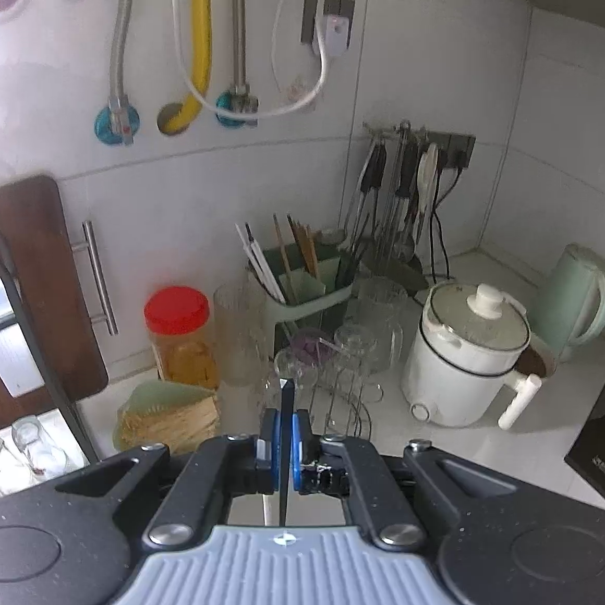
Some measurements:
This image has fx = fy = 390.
> Planning a pinch grasp on the jar @ (176, 314): how wide is it?
Options: 171mm | 363mm | 81mm | 38mm
81mm
> Estimate the physical length of the jar @ (176, 314) from the picture.
Options: 146mm | 72mm
146mm
> Can you tell how far the jar @ (176, 314) is from the camera?
Options: 800mm | 516mm
516mm
> Depth reading at the white appliance @ (468, 345)?
Options: 877mm | 490mm
490mm
> At what distance from the camera does the white handle @ (526, 387) appear?
Options: 356mm | 513mm
513mm
